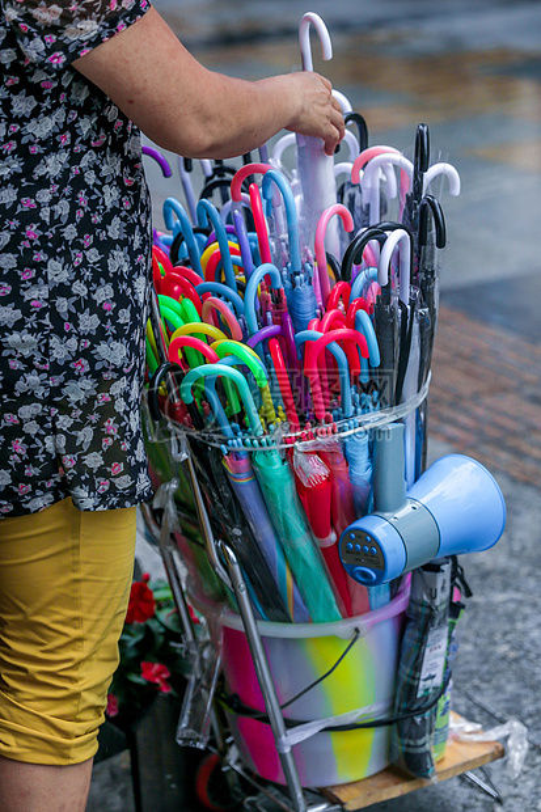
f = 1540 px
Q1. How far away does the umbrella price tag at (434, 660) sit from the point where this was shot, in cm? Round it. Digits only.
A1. 240

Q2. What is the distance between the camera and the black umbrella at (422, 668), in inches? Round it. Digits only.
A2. 94

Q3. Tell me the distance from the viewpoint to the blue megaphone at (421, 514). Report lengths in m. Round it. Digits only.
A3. 2.26

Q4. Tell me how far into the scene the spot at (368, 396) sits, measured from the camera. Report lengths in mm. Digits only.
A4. 2228

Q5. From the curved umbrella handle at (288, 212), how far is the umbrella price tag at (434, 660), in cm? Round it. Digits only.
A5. 73

